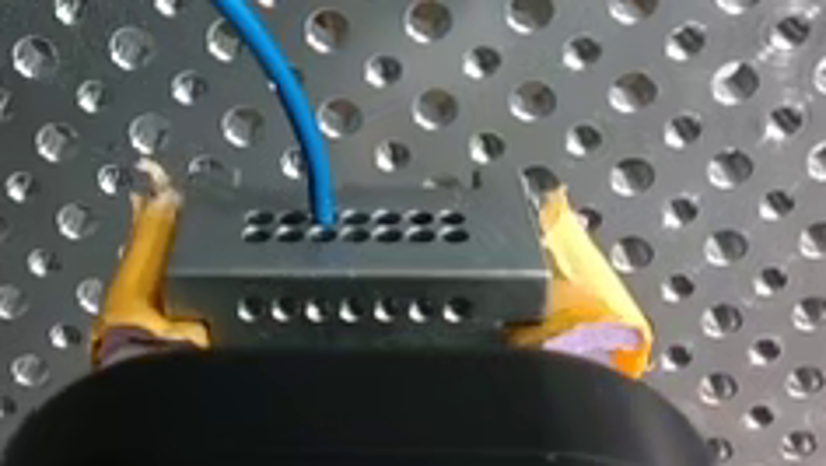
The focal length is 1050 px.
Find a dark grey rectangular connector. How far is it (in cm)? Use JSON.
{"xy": [425, 275], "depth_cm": 11.2}
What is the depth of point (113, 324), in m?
0.115
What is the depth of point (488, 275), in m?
0.112
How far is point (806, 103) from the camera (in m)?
0.216
